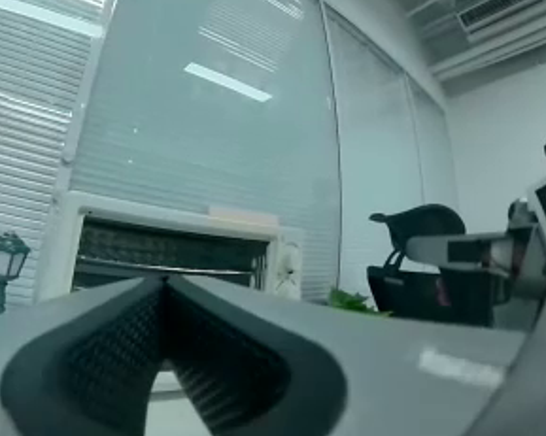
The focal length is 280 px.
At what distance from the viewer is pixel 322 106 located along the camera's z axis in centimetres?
121.0

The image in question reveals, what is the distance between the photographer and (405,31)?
88.62 inches

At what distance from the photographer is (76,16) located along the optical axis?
1.621 ft

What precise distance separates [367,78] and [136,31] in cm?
138.4

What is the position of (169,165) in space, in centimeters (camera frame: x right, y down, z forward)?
(-26.7, -13.3, 71.4)

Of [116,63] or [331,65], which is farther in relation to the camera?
[331,65]

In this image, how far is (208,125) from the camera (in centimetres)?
80.2

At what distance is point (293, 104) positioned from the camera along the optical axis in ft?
3.548

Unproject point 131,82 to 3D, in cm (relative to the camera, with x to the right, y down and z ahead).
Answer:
(-35.6, -35.2, 62.4)

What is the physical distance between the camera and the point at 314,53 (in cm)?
121.9

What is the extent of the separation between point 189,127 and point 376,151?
3.738ft

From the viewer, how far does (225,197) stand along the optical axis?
849 millimetres

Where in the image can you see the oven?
(167, 246)

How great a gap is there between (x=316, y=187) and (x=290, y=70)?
47.0cm

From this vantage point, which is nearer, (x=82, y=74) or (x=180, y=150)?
(x=82, y=74)

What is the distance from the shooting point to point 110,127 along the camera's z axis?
1.939 ft

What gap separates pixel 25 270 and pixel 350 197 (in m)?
1.218

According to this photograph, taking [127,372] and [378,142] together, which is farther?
[378,142]
